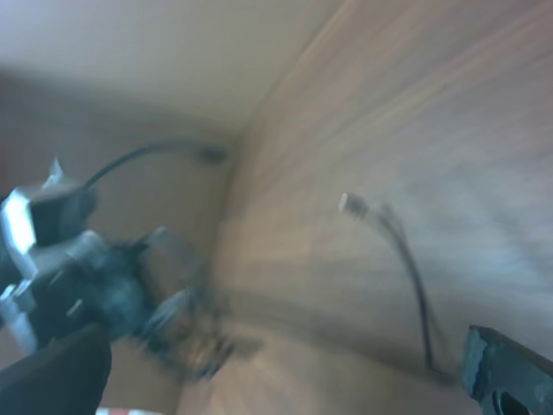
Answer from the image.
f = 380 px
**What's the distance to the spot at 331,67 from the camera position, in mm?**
506 millimetres

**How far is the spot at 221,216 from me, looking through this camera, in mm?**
984 millimetres

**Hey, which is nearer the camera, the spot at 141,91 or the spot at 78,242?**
The spot at 78,242

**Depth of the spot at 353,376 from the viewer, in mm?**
292 millimetres

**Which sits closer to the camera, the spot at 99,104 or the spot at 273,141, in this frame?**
The spot at 273,141

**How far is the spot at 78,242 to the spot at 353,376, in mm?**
237 millimetres

